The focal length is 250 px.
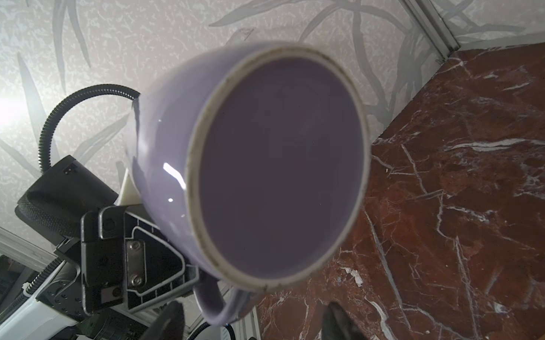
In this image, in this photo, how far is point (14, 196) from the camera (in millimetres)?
548

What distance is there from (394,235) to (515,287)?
0.157m

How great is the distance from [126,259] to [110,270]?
0.020m

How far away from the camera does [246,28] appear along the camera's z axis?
0.552 meters

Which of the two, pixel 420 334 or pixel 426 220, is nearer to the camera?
pixel 420 334

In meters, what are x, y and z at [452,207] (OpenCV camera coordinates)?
(0.265, 0.052, 0.402)

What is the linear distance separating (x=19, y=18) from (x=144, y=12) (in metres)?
0.240

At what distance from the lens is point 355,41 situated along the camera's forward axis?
2.006 feet

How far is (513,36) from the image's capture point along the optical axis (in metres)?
0.522

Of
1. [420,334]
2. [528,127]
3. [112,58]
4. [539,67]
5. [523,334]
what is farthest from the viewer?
[112,58]

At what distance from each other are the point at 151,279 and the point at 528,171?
18.09 inches

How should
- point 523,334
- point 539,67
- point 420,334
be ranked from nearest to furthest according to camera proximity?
1. point 523,334
2. point 420,334
3. point 539,67

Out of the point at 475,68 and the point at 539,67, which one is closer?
the point at 539,67

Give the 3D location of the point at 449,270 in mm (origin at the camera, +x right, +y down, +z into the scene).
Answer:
(231, 124, 356)

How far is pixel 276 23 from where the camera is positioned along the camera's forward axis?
1.846 ft

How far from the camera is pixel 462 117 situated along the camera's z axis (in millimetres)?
484

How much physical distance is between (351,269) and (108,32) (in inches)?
25.69

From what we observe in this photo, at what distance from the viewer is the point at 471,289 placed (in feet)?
1.079

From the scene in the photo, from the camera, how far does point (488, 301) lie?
12.24 inches

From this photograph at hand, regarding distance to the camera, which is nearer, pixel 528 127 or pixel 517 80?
pixel 528 127

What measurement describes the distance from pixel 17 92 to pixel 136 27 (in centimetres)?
28.7

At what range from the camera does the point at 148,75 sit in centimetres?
53.5

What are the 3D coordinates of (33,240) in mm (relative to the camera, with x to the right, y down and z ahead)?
(-616, 170, 590)
